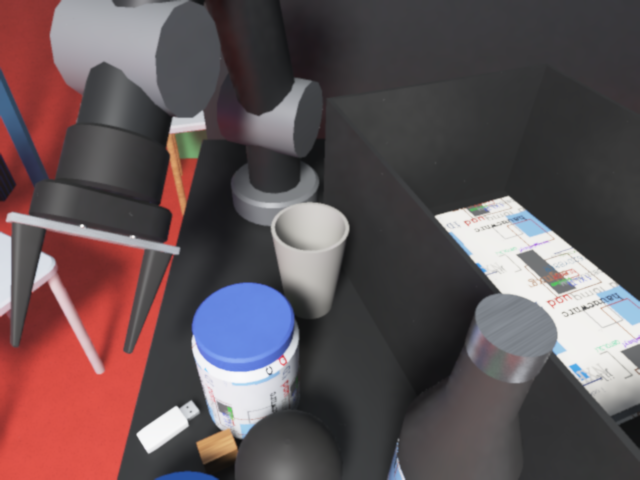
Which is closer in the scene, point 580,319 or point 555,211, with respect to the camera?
point 580,319

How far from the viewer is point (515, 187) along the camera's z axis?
61.1 cm

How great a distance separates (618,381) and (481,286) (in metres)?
0.163

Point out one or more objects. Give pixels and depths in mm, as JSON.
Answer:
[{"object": "cup", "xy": [310, 268], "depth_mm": 412}, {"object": "USB stick", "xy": [167, 426], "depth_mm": 379}]

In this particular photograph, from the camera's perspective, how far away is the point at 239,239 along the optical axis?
55.6 centimetres

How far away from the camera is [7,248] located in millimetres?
1211

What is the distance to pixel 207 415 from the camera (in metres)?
0.395

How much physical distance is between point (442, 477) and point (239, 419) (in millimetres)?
178

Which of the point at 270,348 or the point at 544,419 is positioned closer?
the point at 544,419

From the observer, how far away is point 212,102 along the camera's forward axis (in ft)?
2.551

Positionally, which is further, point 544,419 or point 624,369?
point 624,369

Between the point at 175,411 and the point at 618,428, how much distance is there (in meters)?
0.310

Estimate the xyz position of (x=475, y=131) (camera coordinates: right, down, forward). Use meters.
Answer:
(0.177, -0.123, 0.545)

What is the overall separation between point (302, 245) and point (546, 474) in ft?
0.918

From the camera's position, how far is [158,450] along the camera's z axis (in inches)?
14.69

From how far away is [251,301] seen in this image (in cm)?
34.6

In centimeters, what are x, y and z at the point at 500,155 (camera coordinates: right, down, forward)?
(22.1, -10.3, 58.6)

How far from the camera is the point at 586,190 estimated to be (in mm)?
509
